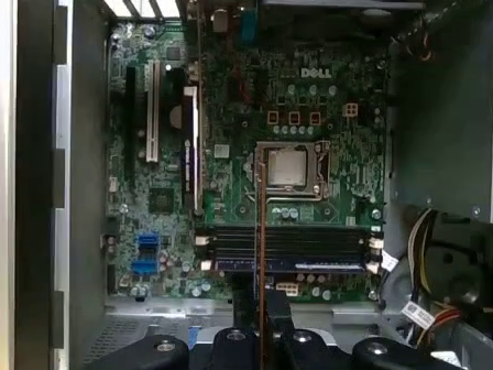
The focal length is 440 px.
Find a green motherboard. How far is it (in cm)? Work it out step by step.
Location: (305, 102)
Endpoints: (108, 158), (384, 169)
Size in pixels = √((384 - 108)² + (169 - 158)²) = 276 px
Physical size ≈ 24.4 cm
Distance from the camera = focal length × physical size / size in pixels = 440 × 24.4 / 276 = 38.9 cm
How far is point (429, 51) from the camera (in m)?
0.32
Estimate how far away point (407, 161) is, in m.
0.36
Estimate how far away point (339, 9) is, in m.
0.25
